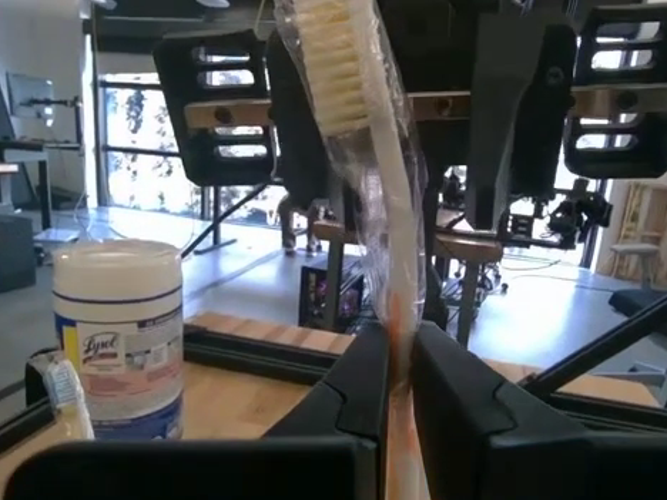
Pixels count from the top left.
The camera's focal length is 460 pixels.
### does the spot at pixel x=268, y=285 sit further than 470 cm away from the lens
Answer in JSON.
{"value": false}

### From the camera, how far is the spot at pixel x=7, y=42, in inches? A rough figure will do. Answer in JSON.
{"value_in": 172}

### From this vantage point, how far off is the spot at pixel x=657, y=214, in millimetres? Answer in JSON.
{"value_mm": 4284}

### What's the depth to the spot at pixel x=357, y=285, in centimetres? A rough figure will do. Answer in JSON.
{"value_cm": 273}

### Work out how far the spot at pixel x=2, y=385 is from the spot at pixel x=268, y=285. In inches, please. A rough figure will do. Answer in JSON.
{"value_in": 73}

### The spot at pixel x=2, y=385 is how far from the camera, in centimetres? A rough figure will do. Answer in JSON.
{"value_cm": 219}

